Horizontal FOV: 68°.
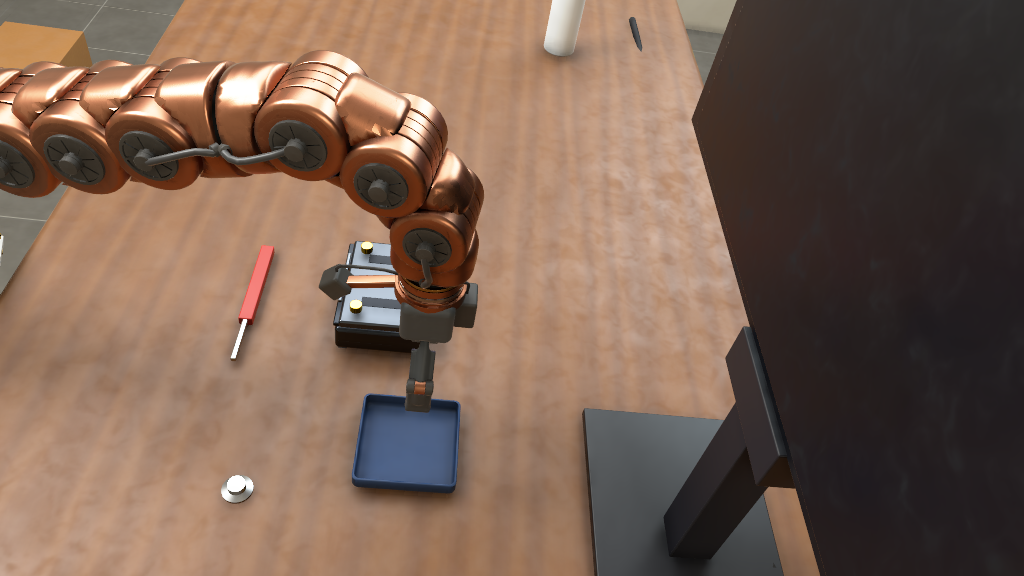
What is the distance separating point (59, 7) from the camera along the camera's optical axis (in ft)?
9.493

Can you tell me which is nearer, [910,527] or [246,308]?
[910,527]

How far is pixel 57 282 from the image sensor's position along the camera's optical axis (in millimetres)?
1015

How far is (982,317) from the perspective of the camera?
404mm

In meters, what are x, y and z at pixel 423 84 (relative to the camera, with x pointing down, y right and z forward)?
(-0.392, -0.170, 1.467)

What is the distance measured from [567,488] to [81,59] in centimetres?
234.5

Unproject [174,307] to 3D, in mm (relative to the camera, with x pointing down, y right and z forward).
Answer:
(26, -450, 1016)

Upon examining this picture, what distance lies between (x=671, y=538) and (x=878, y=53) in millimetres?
560

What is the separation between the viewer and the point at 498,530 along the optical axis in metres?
0.869

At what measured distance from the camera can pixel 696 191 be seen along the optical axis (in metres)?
1.364

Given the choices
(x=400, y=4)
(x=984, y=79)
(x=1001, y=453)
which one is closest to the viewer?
(x=1001, y=453)

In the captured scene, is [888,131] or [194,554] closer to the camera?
[888,131]

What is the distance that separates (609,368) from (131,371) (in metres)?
0.615

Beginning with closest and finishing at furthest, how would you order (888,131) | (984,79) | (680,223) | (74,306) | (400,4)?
(984,79), (888,131), (74,306), (680,223), (400,4)

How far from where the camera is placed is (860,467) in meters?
0.500

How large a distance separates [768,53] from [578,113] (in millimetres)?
784

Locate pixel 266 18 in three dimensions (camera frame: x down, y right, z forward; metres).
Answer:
(-0.547, -0.498, 1.545)

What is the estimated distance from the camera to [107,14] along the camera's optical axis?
291.0cm

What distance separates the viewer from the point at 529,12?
1.731 m

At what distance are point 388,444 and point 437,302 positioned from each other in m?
0.283

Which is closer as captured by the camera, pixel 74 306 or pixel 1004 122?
pixel 1004 122

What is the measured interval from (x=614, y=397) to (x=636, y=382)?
0.145ft

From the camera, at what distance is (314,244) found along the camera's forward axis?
113.3 centimetres
